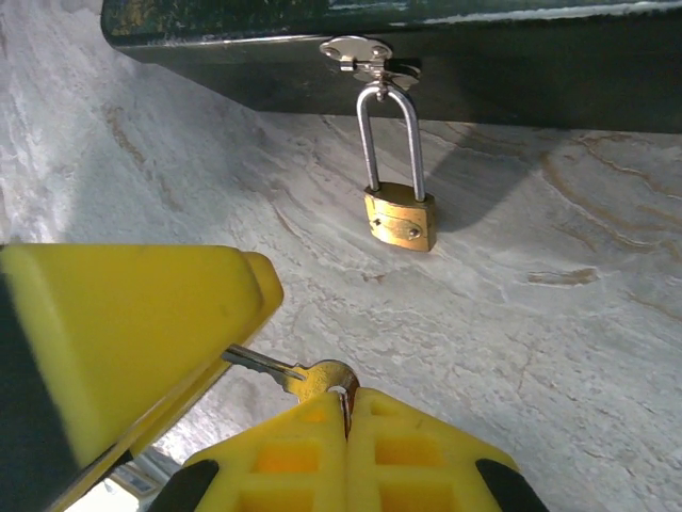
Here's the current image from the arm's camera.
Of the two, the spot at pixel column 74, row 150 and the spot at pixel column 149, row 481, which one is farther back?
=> The spot at pixel column 74, row 150
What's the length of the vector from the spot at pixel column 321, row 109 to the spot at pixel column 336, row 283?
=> Roughly 9 centimeters
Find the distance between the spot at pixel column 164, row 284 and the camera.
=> Roughly 7 centimeters
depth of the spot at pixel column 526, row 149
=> Roughly 17 centimeters
